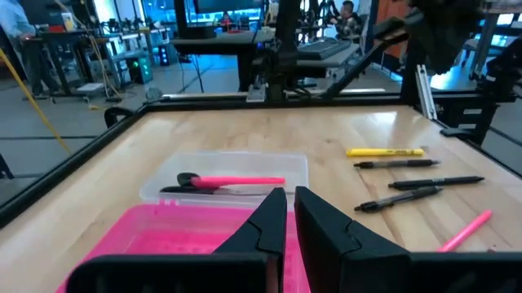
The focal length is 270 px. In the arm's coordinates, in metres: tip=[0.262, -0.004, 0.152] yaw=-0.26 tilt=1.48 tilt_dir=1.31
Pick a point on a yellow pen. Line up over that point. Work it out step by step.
Yellow pen: pixel (384, 152)
Spot straight below the gripper: below the image
Gap right in the image ≈ 0.202 m
Gap up in the image ≈ 0.331 m
Image right, in the arm's axes = (cos(yaw), sin(yaw)) = (cos(-0.26), sin(-0.26)) = (0.966, -0.257)
Image up, in the arm's axes = (-sin(yaw), cos(yaw)) = (0.257, 0.966)
Move = gap right × image right + gap up × image up = 0.202 × (0.966, -0.257) + 0.331 × (0.257, 0.966) = (0.280, 0.268) m
Goal = tip + move = (0.262, -0.004) + (0.280, 0.268) = (0.542, 0.264) m
Length of the move = √(0.280² + 0.268²) = 0.388 m
Lined up to begin with (within 0.02 m)? 0.388 ≥ 0.02, so no
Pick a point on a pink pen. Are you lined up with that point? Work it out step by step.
Pink pen: pixel (241, 182)
Spot straight below the gripper: below the image
Gap right in the image ≈ -0.046 m
Gap up in the image ≈ 0.237 m
Image right, in the arm's axes = (cos(yaw), sin(yaw)) = (cos(-0.26), sin(-0.26)) = (0.966, -0.257)
Image up, in the arm's axes = (-sin(yaw), cos(yaw)) = (0.257, 0.966)
Move = gap right × image right + gap up × image up = -0.046 × (0.966, -0.257) + 0.237 × (0.257, 0.966) = (0.016, 0.241) m
Goal = tip + move = (0.262, -0.004) + (0.016, 0.241) = (0.278, 0.237) m
Length of the move = √(0.016² + 0.241²) = 0.242 m
Lined up (within 0.02 m)? 0.242 ≥ 0.02, so no
